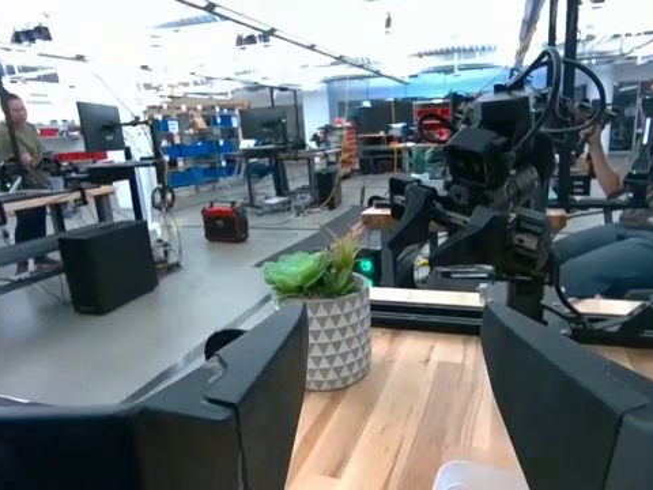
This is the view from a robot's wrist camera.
distance from camera to the spot at pixel x=650, y=302?
About 0.57 m

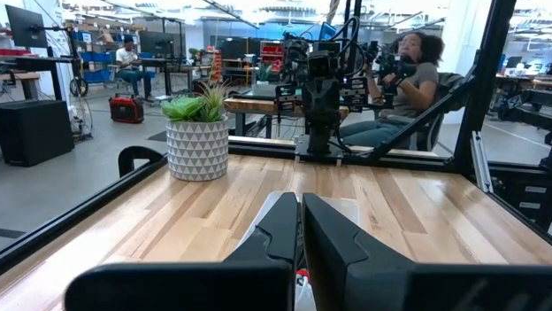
distance from camera to the spot at pixel x=248, y=76?
About 4.66 m

